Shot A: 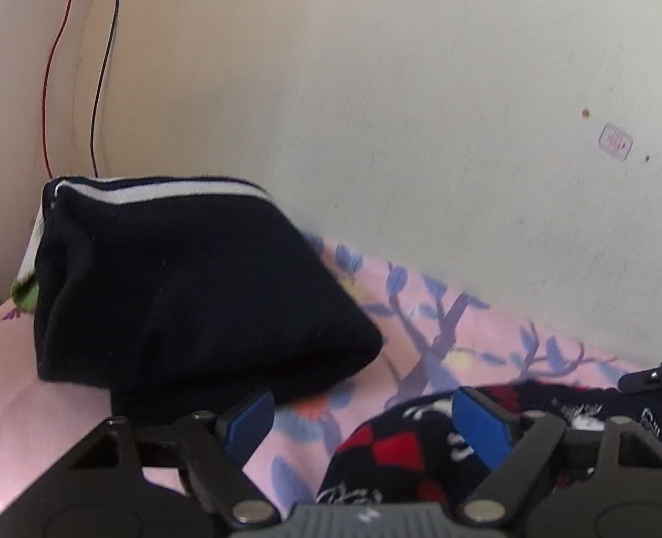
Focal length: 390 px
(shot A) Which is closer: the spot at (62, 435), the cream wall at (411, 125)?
The spot at (62, 435)
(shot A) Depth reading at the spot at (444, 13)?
26.6 centimetres
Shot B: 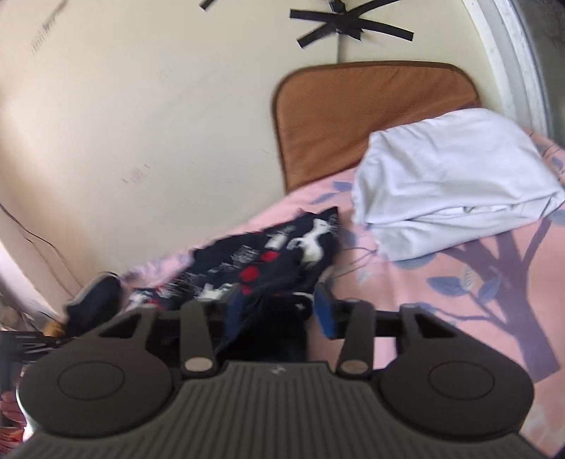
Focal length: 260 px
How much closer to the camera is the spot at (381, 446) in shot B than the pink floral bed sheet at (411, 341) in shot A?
25.3 centimetres
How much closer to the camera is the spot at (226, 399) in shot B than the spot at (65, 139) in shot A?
33.3 centimetres
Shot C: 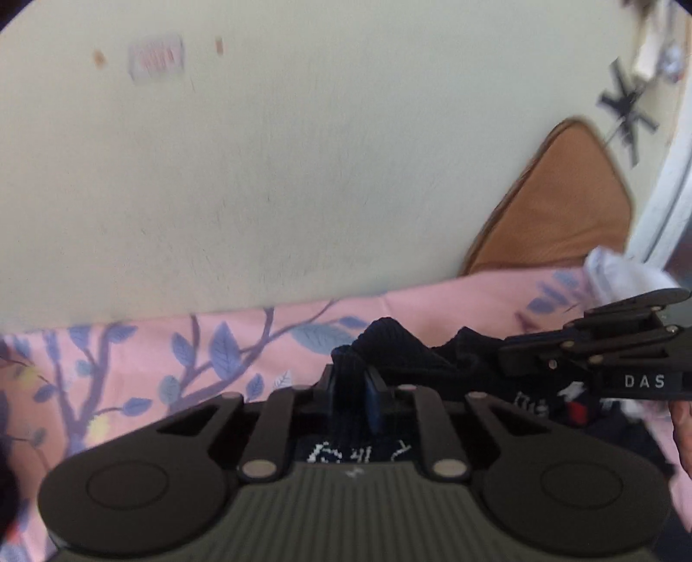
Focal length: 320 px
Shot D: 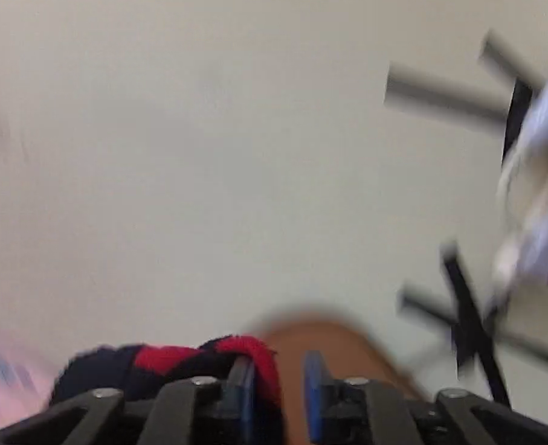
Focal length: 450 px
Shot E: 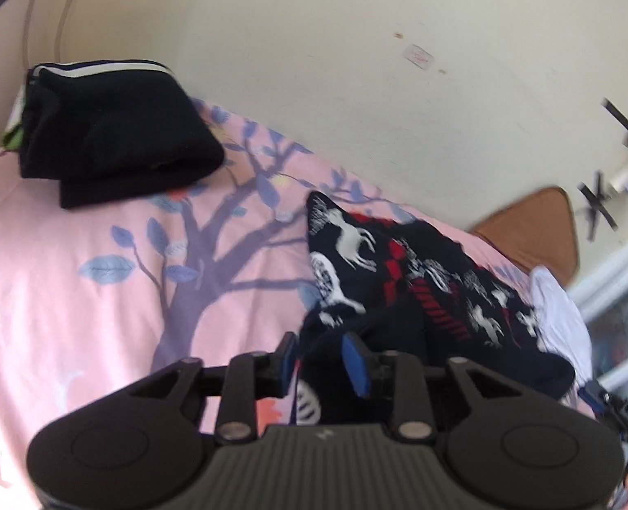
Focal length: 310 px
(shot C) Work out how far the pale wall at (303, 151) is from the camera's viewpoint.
18.9 centimetres
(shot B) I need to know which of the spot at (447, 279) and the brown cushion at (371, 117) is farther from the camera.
The brown cushion at (371, 117)
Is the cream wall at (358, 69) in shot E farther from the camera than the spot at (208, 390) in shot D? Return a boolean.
True
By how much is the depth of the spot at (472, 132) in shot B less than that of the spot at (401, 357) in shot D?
14.3 centimetres
